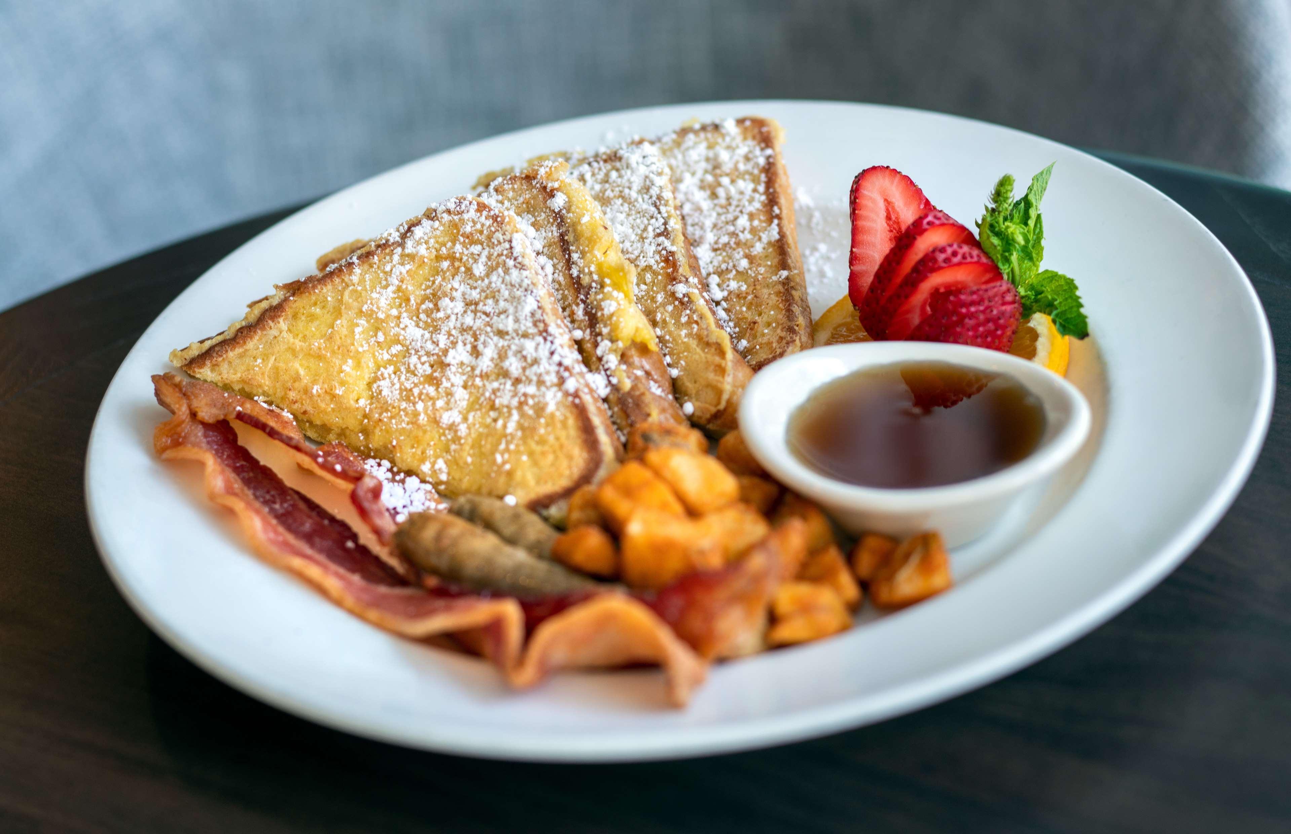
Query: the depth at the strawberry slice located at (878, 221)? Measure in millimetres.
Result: 400 mm
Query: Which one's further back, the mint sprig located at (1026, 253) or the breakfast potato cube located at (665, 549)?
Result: The mint sprig
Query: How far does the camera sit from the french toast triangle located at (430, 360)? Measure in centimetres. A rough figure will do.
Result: 38 cm
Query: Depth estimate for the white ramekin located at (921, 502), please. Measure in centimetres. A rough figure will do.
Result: 30 cm
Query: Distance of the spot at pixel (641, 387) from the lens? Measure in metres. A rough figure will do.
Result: 0.37 m
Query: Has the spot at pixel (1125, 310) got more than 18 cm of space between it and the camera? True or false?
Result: True
